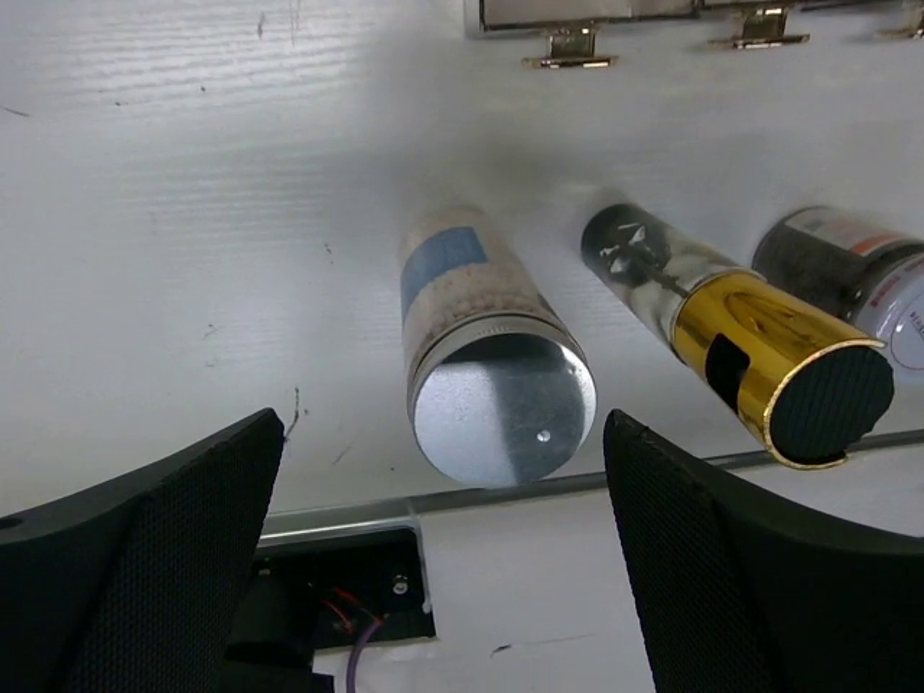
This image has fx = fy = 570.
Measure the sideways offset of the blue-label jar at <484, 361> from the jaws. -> right by 1.2 cm
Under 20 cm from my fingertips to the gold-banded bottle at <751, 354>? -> yes
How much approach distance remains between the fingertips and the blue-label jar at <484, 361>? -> 2.0 cm
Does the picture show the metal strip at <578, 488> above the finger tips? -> no
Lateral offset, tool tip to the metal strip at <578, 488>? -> right by 8.4 cm
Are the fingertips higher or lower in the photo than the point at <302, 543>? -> higher
